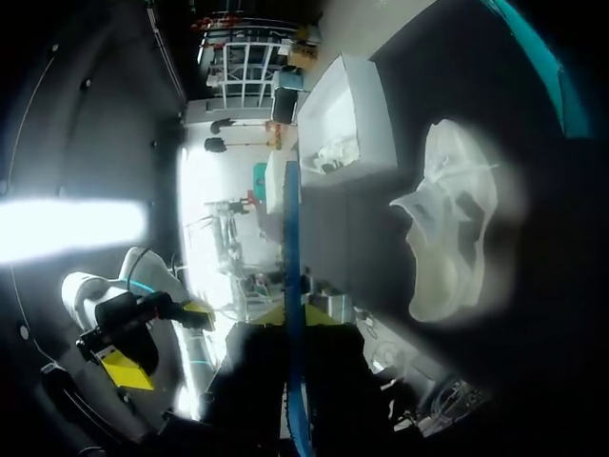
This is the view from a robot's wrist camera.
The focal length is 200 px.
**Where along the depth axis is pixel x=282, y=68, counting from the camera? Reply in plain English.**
From where the picture was taken, pixel x=282, y=68 is about 293.5 centimetres away.

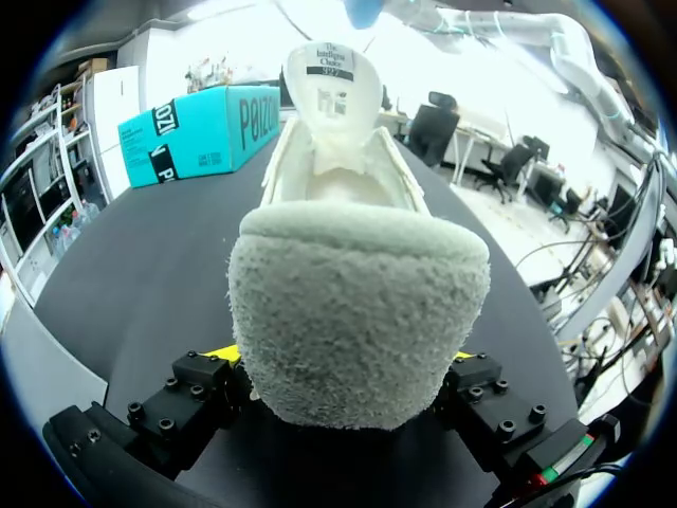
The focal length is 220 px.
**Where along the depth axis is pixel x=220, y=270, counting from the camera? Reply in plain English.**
From where the picture was taken, pixel x=220, y=270 is about 17.3 centimetres away.

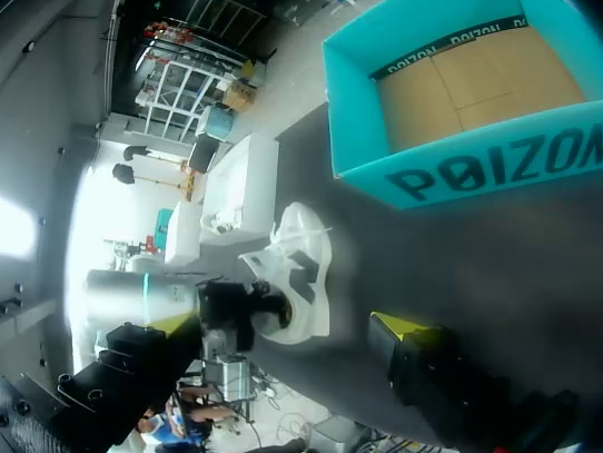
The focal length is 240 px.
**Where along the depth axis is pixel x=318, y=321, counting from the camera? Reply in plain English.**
From where the picture was taken, pixel x=318, y=321 is about 42.6 centimetres away.

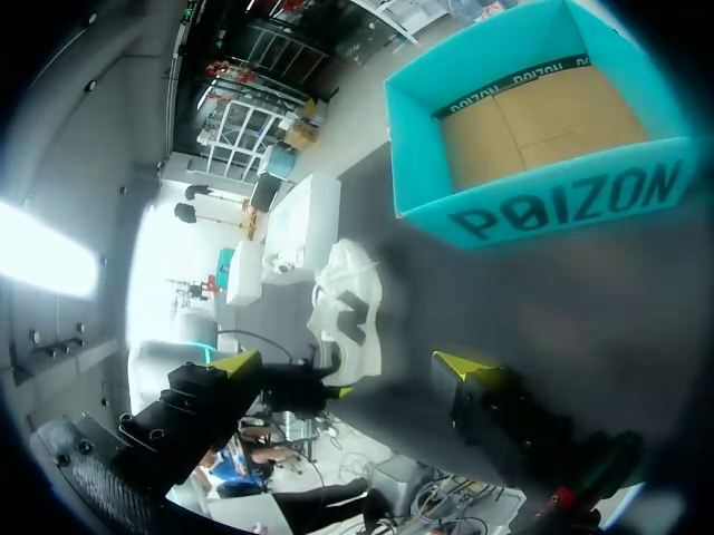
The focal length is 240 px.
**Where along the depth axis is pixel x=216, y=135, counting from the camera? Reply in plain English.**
From where the picture was taken, pixel x=216, y=135 is about 308.3 centimetres away.

